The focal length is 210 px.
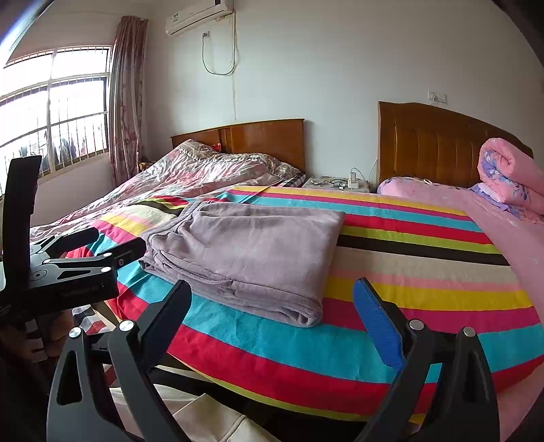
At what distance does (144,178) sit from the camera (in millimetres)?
1520

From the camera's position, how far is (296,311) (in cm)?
21.3

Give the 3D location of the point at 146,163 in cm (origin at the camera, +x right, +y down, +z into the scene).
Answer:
(-130.9, -63.5, 183.2)

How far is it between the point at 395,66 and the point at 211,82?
5.531 ft

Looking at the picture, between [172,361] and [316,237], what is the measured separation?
10.23 inches

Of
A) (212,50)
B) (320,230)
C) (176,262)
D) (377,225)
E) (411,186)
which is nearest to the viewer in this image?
(176,262)

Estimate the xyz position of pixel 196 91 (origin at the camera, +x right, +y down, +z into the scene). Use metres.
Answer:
(-0.801, -1.378, 1.763)

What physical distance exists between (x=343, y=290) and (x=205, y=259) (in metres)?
0.194

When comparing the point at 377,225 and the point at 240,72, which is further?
the point at 240,72

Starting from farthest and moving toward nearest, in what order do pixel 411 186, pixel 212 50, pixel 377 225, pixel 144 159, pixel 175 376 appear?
pixel 144 159 → pixel 212 50 → pixel 411 186 → pixel 377 225 → pixel 175 376

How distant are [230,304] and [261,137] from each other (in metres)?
1.703

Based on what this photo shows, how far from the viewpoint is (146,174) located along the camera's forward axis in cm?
157.4

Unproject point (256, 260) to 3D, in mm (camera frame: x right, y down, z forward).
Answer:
(-22, 46, 269)

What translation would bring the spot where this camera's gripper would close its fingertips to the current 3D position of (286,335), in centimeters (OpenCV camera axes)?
(1.3, 8.7, 8.2)

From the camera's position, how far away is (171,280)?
30.0 centimetres

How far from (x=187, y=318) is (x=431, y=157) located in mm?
1681

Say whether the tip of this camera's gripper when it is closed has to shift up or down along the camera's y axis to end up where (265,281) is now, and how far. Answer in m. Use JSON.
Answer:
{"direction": "down", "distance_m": 0.026}

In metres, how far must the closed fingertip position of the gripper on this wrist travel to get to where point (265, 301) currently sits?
0.106

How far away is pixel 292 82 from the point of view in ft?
4.797

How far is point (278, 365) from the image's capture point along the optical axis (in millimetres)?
177

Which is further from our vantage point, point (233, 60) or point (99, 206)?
point (233, 60)

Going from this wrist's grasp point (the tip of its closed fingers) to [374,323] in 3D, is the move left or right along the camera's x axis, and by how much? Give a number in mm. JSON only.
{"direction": "right", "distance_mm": 47}

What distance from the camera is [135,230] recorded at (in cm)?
44.1

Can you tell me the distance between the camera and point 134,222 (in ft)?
1.583

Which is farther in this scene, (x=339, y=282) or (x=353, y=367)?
(x=339, y=282)

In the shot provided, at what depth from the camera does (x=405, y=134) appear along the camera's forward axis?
3.942ft

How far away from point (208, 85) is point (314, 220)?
204.4 centimetres
